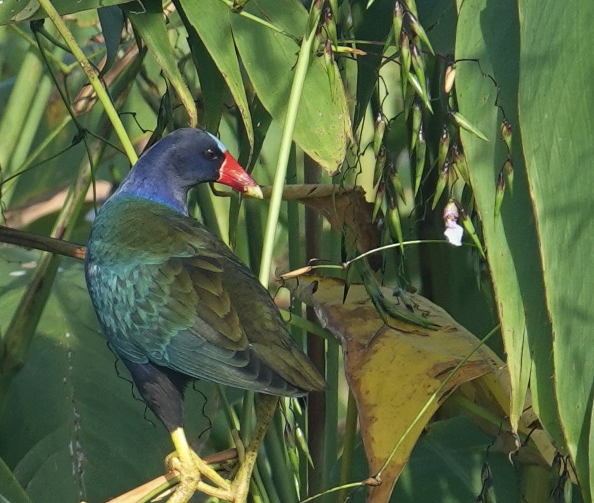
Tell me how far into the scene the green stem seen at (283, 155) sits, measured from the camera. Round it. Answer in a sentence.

The camera is separated from the green stem seen at (283, 155) by 33 in.

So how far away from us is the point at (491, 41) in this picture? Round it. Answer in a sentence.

Seen from the camera, the point at (491, 41) lies at a depth of 34 in.

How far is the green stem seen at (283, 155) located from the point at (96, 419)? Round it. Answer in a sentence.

Measured in 3D, the distance from the green stem seen at (283, 155) to the point at (96, 419) is 18 in.

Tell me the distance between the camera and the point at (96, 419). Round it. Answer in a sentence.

From the lens, the point at (96, 419) is about 47 in away.

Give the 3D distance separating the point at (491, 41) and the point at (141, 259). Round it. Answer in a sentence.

The point at (491, 41) and the point at (141, 259) sit about 12 in from each other.

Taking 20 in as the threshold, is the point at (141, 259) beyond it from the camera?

yes

